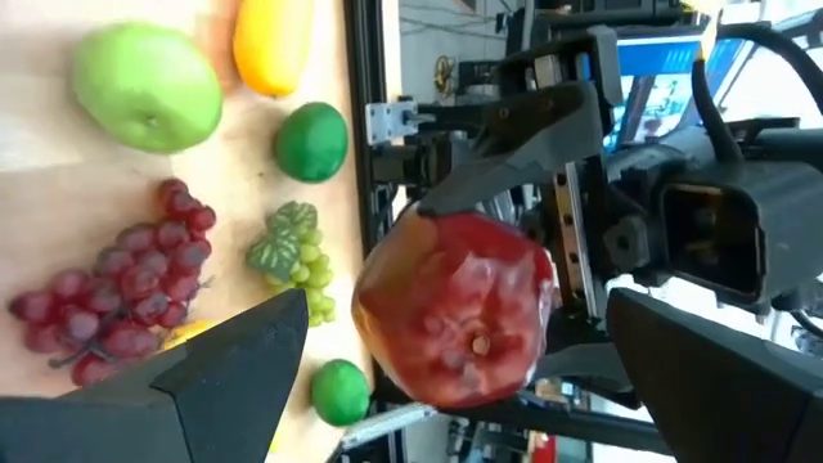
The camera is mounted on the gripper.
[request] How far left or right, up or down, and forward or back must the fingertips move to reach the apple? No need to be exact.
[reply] Head 152 millimeters to the left, 59 millimeters up and 134 millimeters forward.
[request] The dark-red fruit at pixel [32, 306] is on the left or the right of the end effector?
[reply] Hmm, left.
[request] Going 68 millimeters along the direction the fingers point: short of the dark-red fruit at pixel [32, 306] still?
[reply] yes
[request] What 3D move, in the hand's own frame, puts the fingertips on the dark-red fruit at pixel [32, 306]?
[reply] In the tool frame, the offset from the fingertips to the dark-red fruit at pixel [32, 306] is 207 millimeters to the left, 52 millimeters down and 90 millimeters forward.
